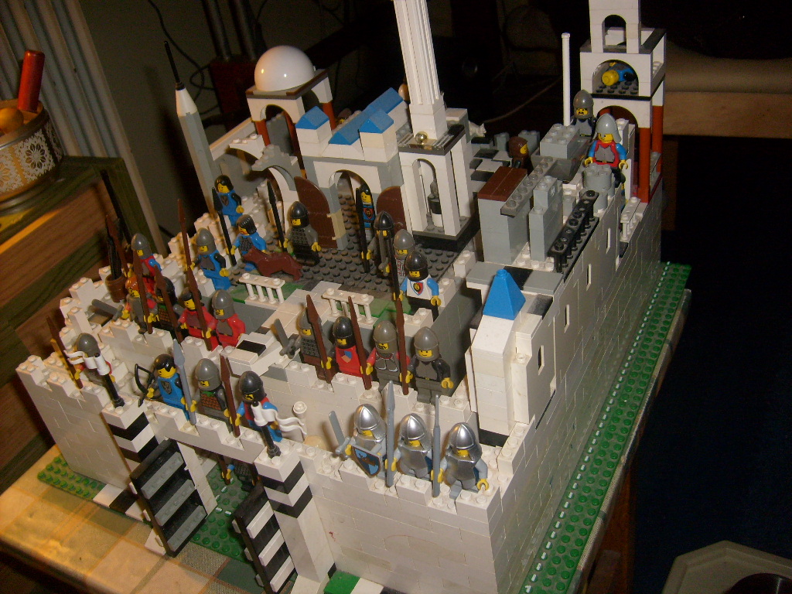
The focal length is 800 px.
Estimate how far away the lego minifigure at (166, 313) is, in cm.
51.0
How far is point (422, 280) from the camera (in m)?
0.462
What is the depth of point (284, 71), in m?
0.618
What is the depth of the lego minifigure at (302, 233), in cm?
54.2
